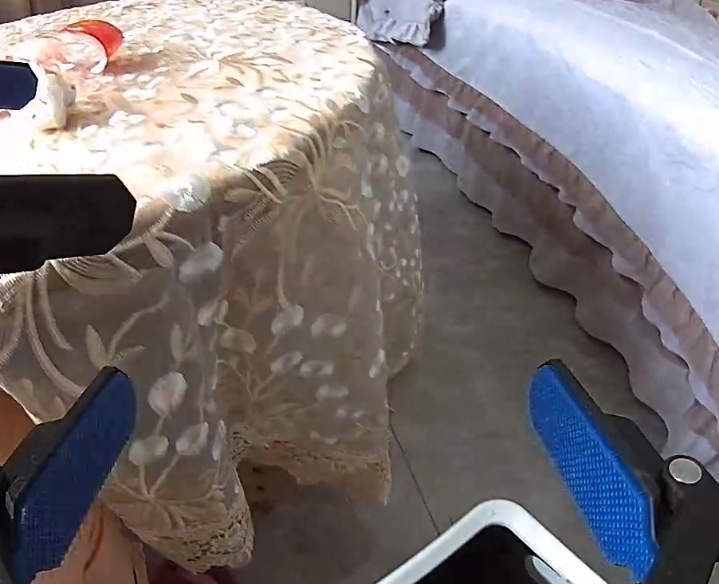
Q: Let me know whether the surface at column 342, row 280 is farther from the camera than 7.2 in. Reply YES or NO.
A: YES
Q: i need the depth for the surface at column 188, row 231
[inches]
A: 8.0
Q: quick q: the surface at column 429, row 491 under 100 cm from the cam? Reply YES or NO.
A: YES
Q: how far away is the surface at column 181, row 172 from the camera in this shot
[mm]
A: 213
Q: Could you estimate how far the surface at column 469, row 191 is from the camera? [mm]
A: 1183
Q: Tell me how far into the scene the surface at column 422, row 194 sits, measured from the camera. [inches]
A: 47.8
